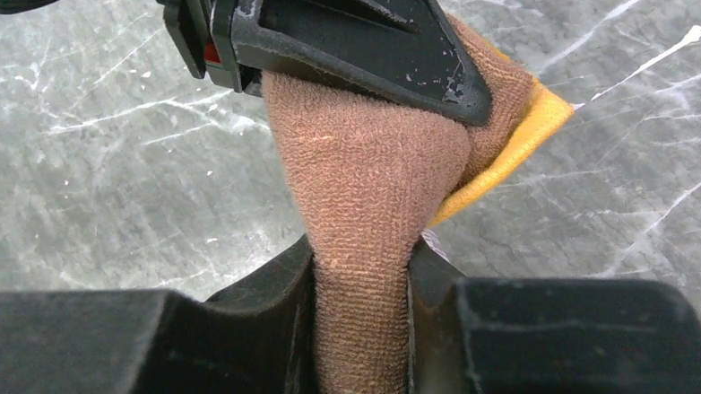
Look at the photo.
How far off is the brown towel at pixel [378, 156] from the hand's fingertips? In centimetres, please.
5.6 centimetres.
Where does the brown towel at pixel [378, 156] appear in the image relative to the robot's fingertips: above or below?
Above.
